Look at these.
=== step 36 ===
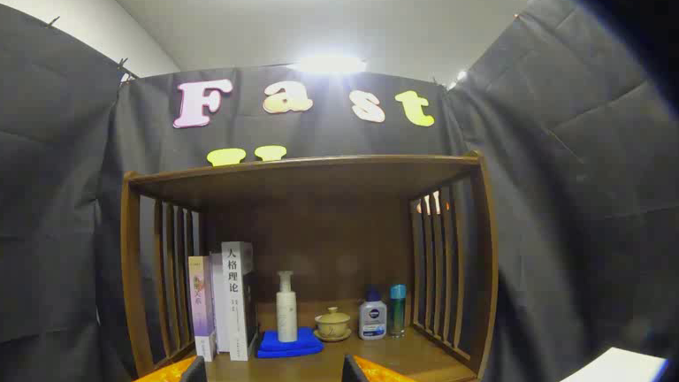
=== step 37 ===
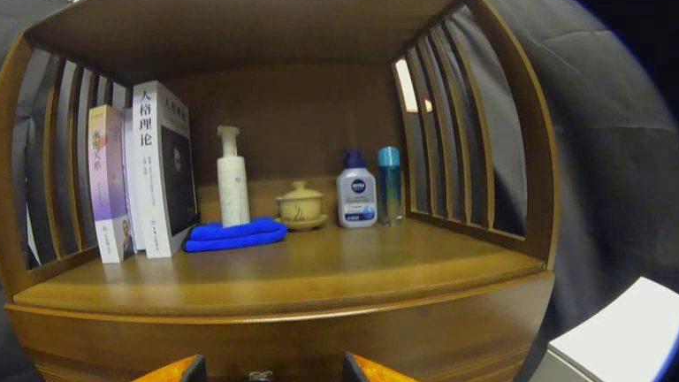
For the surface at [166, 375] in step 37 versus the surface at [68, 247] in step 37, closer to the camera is the surface at [166, 375] in step 37.
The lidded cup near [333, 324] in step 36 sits 0.561 meters from the camera.
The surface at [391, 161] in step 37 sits 0.470 meters from the camera.
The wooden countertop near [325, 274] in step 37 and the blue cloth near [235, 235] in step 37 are 0.167 meters apart.
